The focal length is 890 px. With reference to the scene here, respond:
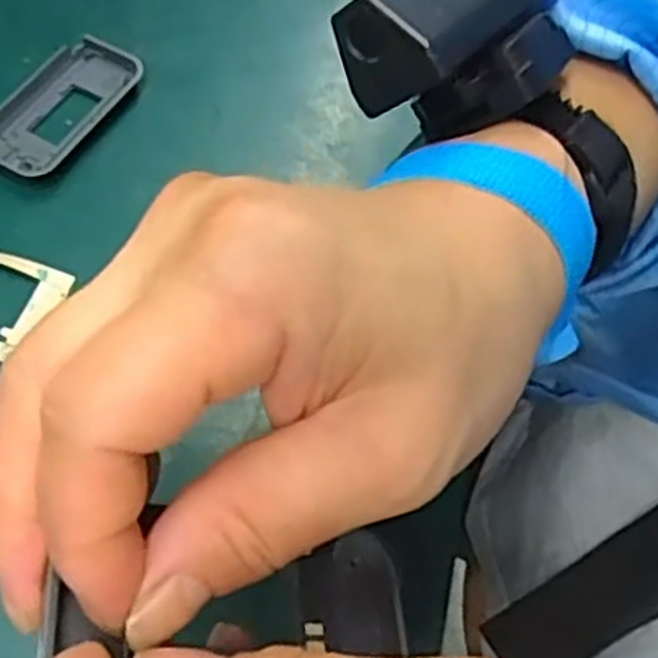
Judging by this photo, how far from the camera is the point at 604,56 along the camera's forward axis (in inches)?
9.88

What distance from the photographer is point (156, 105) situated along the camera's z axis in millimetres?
362

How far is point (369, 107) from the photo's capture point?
233mm

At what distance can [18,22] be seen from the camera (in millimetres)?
380

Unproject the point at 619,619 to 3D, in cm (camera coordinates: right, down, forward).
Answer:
(10.6, 10.5, 35.6)

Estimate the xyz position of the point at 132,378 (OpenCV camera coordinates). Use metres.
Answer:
(-0.033, 0.008, 0.150)

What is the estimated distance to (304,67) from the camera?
1.253 feet

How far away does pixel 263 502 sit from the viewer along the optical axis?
0.169 meters

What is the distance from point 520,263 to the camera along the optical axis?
0.659 ft

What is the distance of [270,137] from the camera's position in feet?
1.191

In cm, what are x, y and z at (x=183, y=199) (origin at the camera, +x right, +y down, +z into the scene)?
(-2.8, -2.5, 16.8)

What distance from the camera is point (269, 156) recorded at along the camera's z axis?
1.181 ft
